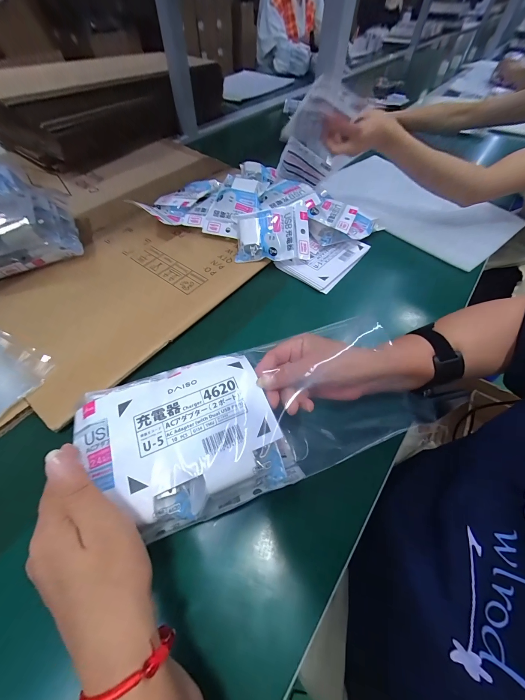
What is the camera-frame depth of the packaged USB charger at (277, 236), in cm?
46.7
